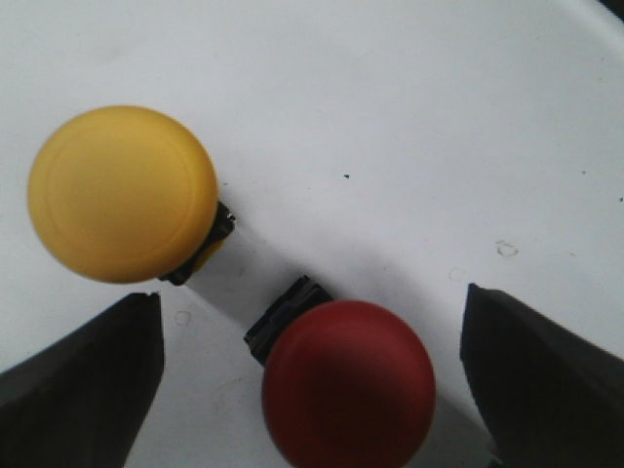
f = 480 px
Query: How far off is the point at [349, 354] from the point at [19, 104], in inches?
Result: Close to 5.9 inches.
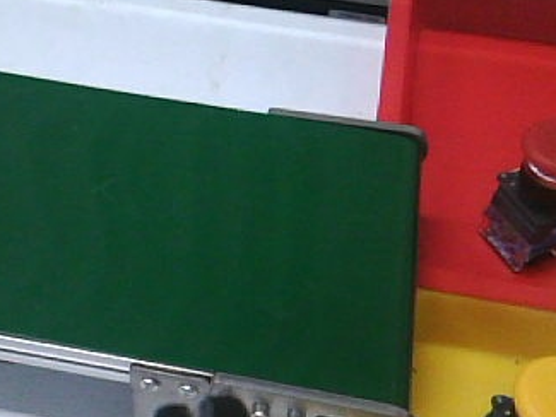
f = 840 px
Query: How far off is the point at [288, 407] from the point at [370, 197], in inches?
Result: Close to 4.4 inches.
